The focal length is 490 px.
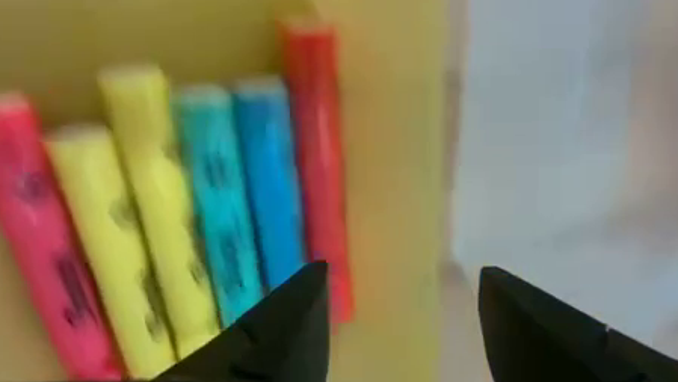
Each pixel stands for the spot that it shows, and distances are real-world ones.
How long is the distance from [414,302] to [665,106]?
179 millimetres

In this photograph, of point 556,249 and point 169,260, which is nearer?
point 169,260

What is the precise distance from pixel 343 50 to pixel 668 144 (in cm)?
21.7

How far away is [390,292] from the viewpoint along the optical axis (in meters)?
0.23

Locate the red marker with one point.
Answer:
[317, 151]

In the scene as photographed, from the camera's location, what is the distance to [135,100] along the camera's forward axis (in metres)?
0.14

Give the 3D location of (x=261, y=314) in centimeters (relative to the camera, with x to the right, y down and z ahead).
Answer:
(-1.2, 2.0, 7.9)

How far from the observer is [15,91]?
147mm

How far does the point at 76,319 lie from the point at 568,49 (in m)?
0.23

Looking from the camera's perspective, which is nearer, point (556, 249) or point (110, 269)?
point (110, 269)

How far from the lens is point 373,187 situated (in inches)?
8.17

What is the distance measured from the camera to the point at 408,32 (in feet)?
0.61

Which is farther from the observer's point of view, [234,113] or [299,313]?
[234,113]

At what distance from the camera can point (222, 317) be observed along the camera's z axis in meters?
0.18

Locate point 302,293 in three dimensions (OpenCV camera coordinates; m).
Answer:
(-0.006, 0.018, 0.088)

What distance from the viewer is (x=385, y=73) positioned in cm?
19.0

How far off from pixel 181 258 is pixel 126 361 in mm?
44

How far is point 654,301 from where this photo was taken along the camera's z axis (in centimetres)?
33.7
